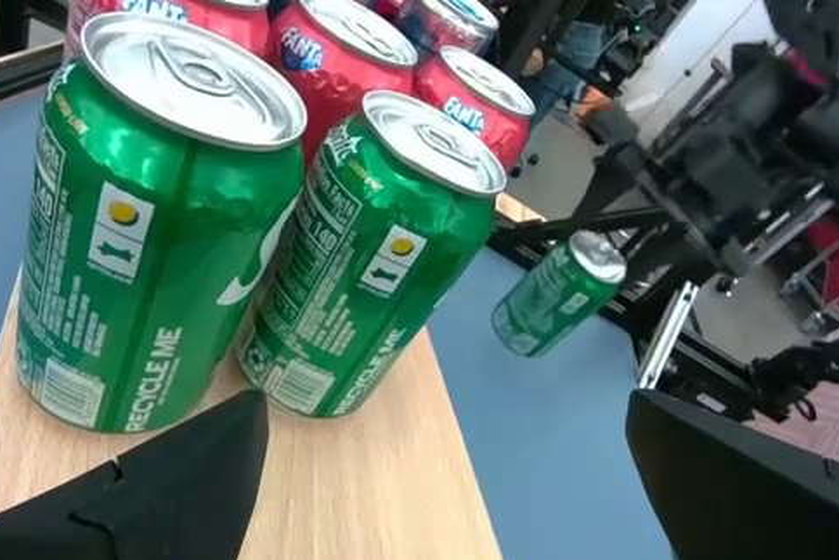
With respect to the fingers, the red can at (463,85) is located on the right.
Straight-line range from the fingertips to the green can at (571,285): 41.1cm.
Ignoring sideways offset, the red can at (463,85) is ahead of the fingertips along the gripper's axis by 17.8cm.
